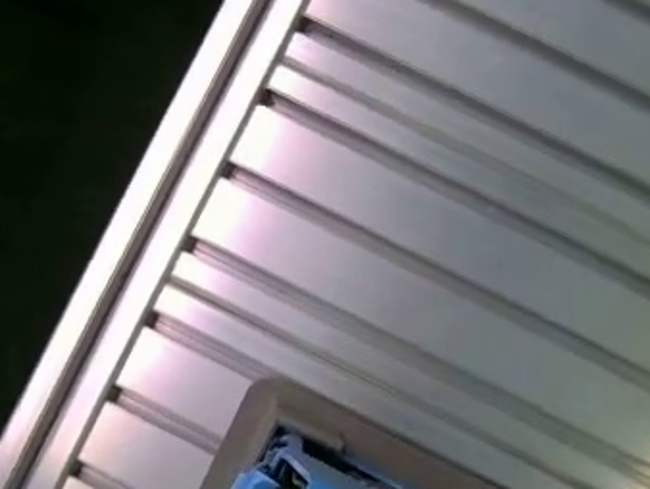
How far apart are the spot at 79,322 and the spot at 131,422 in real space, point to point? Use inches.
approx. 2.1in
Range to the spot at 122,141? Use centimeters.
approx. 120.0cm
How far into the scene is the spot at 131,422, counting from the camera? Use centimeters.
approx. 35.1cm
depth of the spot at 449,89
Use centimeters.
approx. 37.9cm
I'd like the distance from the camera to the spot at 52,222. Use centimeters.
approx. 118.0cm
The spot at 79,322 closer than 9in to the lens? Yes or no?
no
